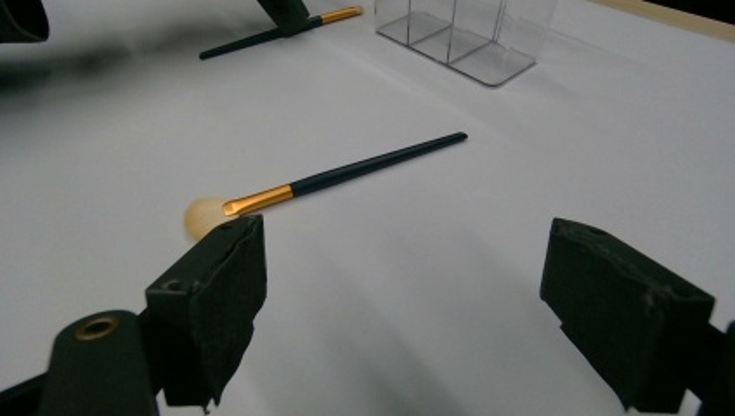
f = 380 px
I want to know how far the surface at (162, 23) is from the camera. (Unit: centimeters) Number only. 36.4
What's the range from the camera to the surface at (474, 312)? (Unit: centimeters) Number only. 15.7
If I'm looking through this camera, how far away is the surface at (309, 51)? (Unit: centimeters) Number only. 31.3
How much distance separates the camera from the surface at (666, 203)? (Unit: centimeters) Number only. 19.2
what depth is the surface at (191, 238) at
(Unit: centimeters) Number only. 19.1
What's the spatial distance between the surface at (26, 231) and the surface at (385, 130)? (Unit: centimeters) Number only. 20.7
